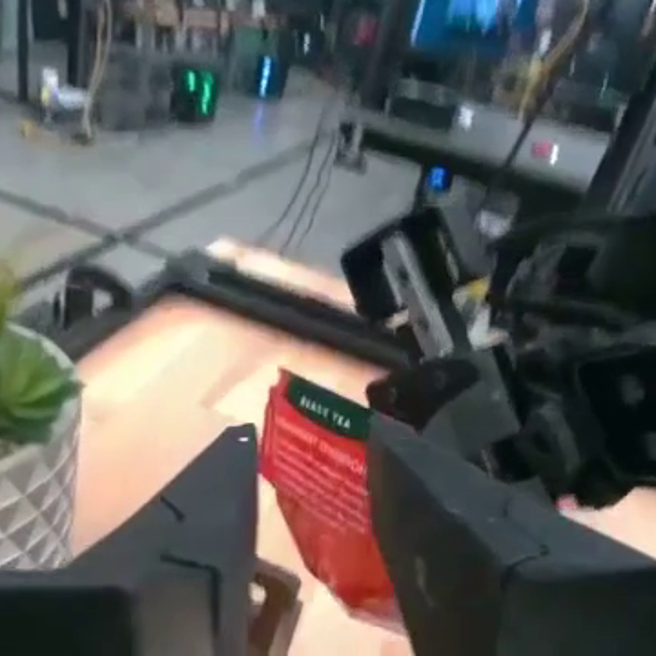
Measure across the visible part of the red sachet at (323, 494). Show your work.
Actual size: about 5.4 cm
Edges: (307, 382), (338, 598)
Apparent size = sqrt((338 - 307)^2 + (598 - 382)^2) = 218 px
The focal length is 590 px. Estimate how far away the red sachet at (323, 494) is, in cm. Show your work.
Distance = focal length * actual size / apparent size = 590 * 5.4 / 218 = 14.6 cm
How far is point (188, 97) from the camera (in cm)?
450.9
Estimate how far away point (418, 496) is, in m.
0.078
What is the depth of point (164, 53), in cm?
426.4
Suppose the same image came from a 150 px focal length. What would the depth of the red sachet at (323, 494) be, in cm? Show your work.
Distance = focal length * actual size / apparent size = 150 * 5.4 / 218 = 3.7 cm
